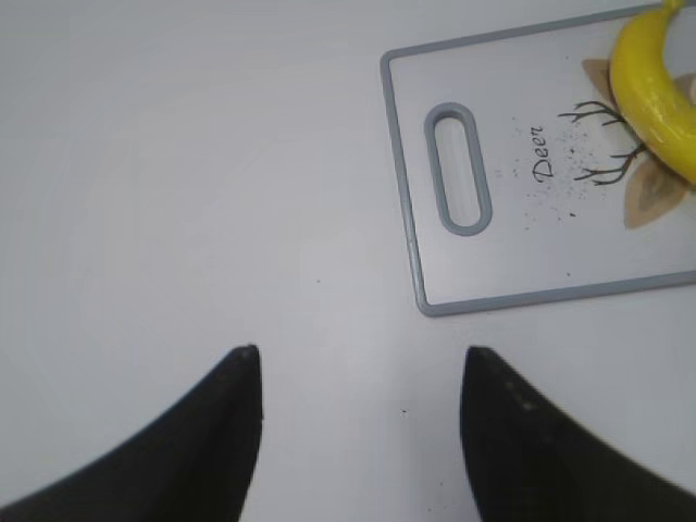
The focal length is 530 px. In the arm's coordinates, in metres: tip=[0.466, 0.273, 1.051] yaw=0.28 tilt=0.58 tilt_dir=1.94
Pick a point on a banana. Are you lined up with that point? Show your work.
Banana: pixel (658, 113)
Going straight down, the gripper lands at: (378, 371)
Error right in the picture ≈ 0.200 m
Error up in the picture ≈ 0.181 m
Picture right, in the arm's axes = (cos(yaw), sin(yaw)) = (cos(0.28), sin(0.28)) = (0.961, 0.276)
Picture up, in the arm's axes = (-sin(yaw), cos(yaw)) = (-0.276, 0.961)
Move = error right × picture right + error up × picture up = 0.200 × (0.961, 0.276) + 0.181 × (-0.276, 0.961) = (0.142, 0.229) m
Target = tip + move = (0.466, 0.273) + (0.142, 0.229) = (0.608, 0.502) m
Length of the move = √(0.142² + 0.229²) = 0.269 m
Lined up (within 0.02 m)? 0.269 ≥ 0.02, so no
